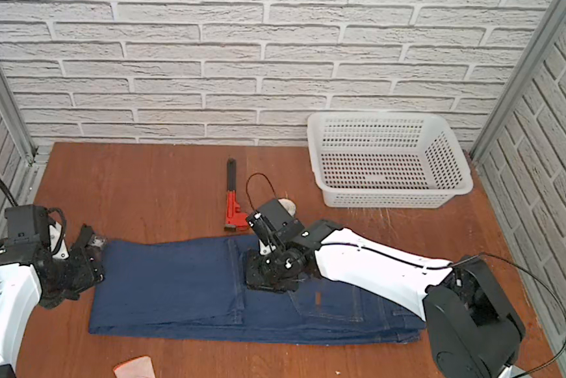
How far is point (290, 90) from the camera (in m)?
1.146
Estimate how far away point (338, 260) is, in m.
0.639
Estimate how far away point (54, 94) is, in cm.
114.9
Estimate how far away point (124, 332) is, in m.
0.920
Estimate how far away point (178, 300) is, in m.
0.954
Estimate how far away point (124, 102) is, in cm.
116.6
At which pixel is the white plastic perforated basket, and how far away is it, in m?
(410, 159), 1.241 m
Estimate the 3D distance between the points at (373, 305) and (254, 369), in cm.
27.1
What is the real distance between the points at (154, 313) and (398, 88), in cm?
77.6
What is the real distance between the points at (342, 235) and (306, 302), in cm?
33.4
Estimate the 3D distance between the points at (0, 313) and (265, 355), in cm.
52.6
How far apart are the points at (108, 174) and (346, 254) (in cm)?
74.4
